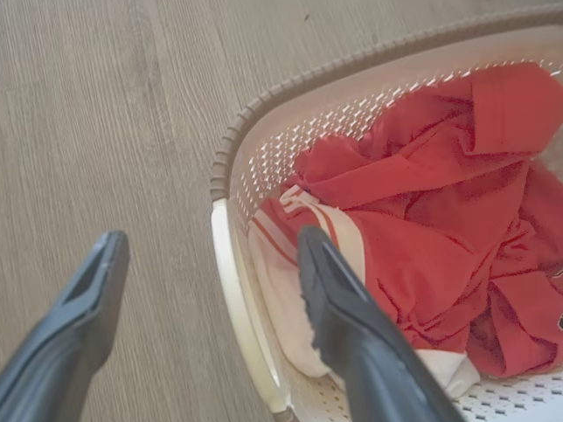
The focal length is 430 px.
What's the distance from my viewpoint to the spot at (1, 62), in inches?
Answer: ~16.6 inches
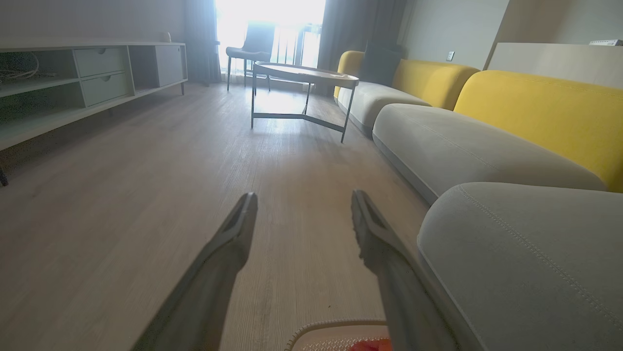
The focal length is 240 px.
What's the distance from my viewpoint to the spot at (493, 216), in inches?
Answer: ~20.6 inches
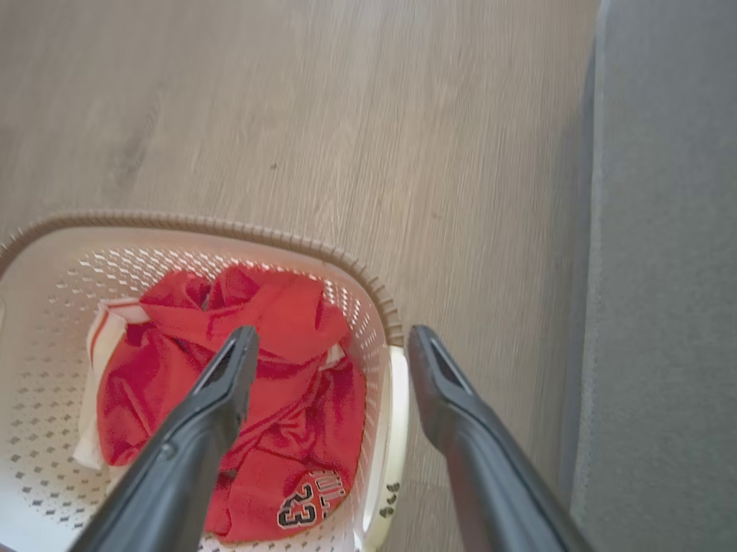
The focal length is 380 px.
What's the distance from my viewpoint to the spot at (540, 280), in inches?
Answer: ~15.8 inches
